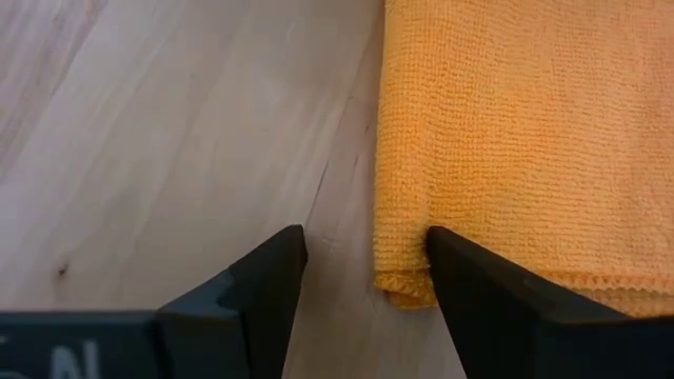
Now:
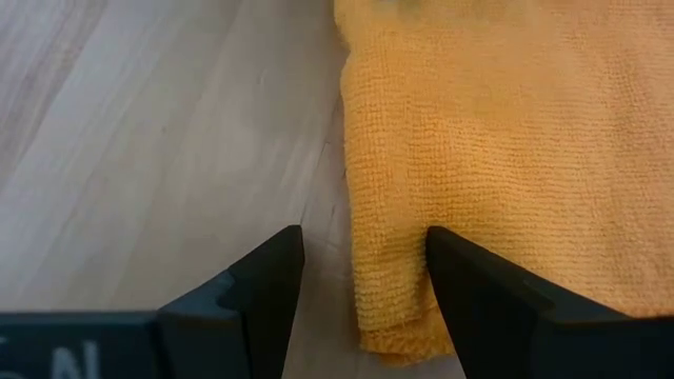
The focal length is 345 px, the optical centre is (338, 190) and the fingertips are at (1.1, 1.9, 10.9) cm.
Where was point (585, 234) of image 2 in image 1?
[601, 206]
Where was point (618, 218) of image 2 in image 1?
[636, 194]
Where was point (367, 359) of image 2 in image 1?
[383, 302]
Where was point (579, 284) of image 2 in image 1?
[588, 251]
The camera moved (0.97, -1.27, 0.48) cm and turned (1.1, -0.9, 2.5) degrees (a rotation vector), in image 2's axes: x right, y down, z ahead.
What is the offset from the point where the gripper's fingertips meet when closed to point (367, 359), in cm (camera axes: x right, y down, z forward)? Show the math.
Same point in image 1: (383, 302)
Lens distortion: small
Corrected for the turn = (383, 302) rotated by (-1.1, 0.9, -2.5) degrees = (394, 307)
Parallax in y = 307 - 359 = -52 px
Pixels from centre = 307 - 190 = 117 px
Depth = (focal length · move down - pixels from centre · move ahead) / parallax = (345 · (-1.27) - 117 · 0.48) / (-52) = (-438.15 - 56.16) / (-52) = -494.31 / (-52) = 9.5 cm
Right of the camera = (x - centre x) · depth / focal length = (367 - 338) · 9.5 / 345 = 0.8 cm
Down from the camera = (y - centre y) · depth / focal length = (359 - 190) · 9.5 / 345 = 4.7 cm
From the fingertips = (right, down, depth) - fingertips = (0.8, 4.7, 9.5) - (1.1, 1.9, 10.9) = (-0.3, 2.8, -1.4) cm
Would the fingertips close on that exact spot? no
